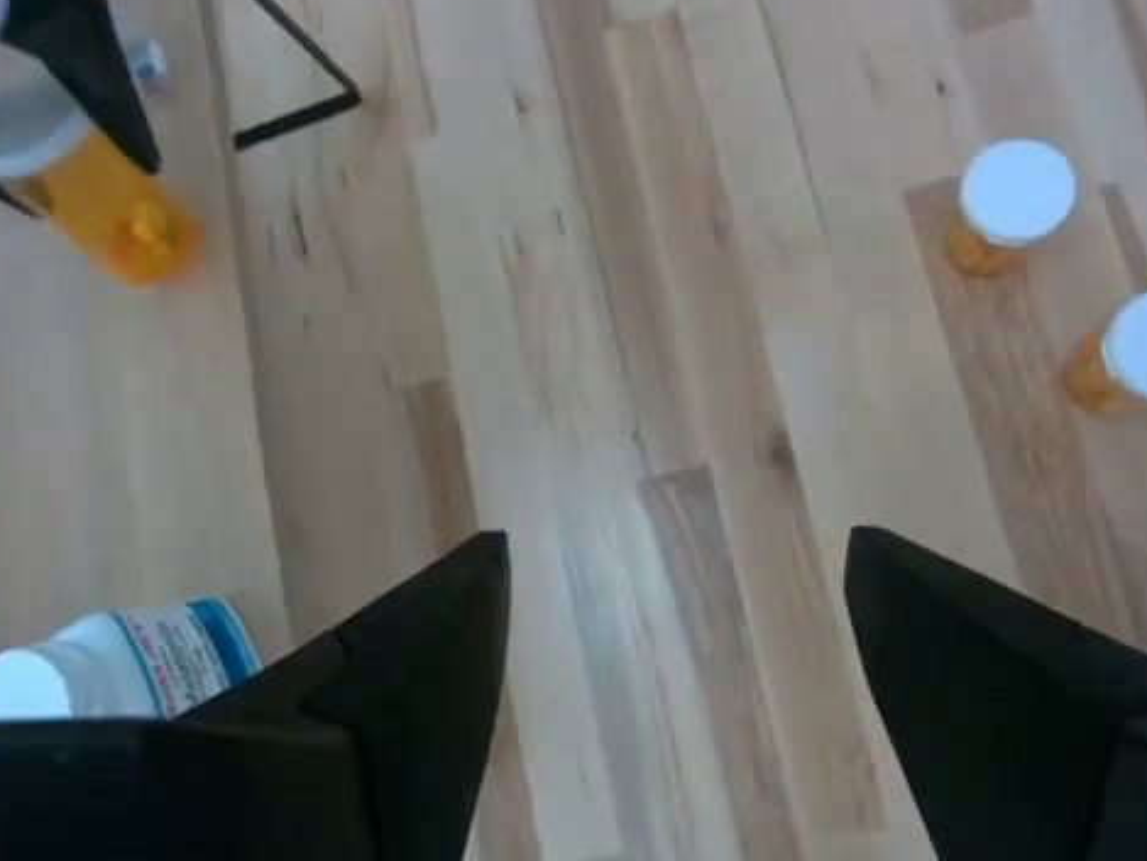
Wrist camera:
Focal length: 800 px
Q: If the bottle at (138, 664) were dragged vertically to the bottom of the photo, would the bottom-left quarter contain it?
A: yes
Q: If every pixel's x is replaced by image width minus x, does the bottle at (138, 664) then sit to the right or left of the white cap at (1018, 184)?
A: right
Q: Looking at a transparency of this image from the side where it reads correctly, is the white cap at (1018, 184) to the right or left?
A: right
